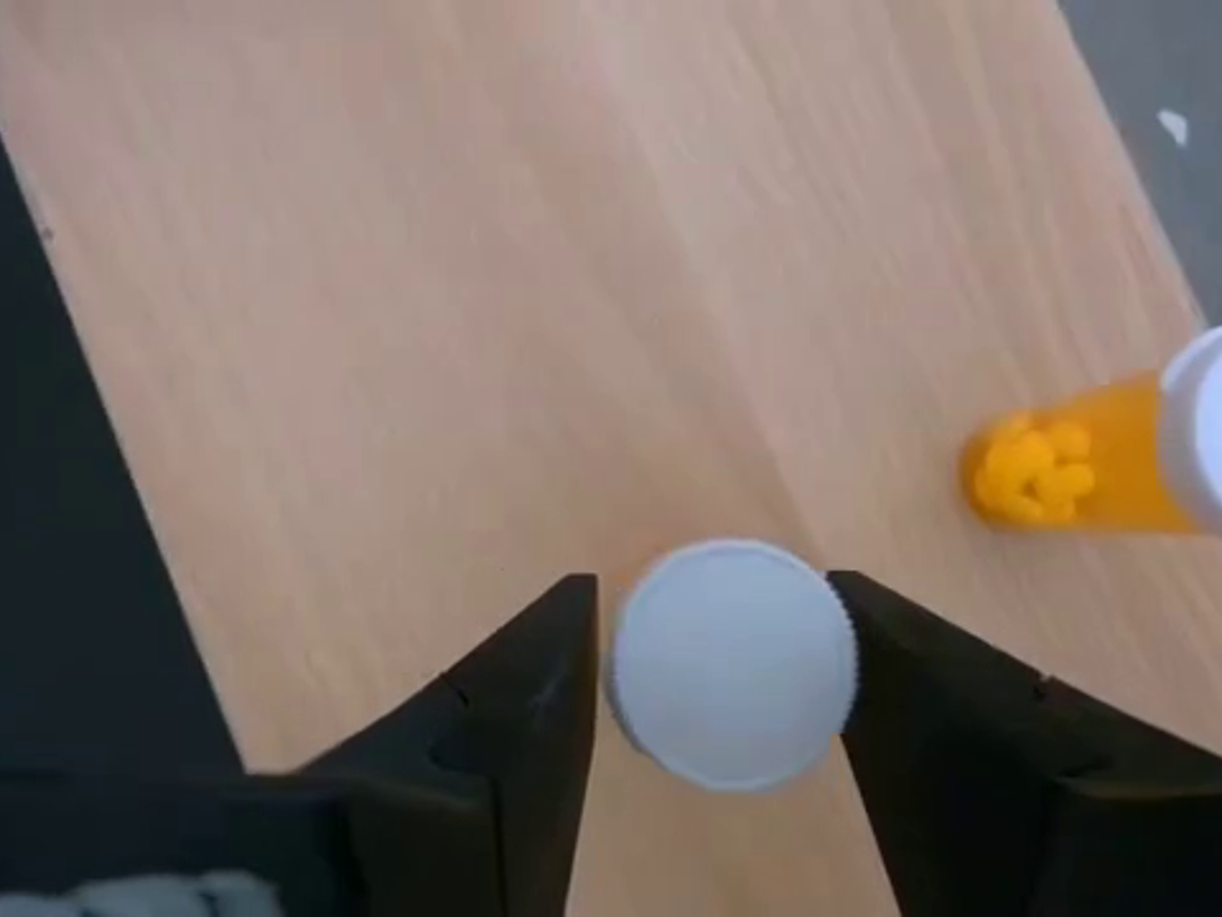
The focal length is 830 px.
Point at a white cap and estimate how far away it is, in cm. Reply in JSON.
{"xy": [731, 678], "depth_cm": 9.4}
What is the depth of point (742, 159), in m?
0.159
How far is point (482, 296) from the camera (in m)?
0.154
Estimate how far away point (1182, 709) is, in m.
0.154
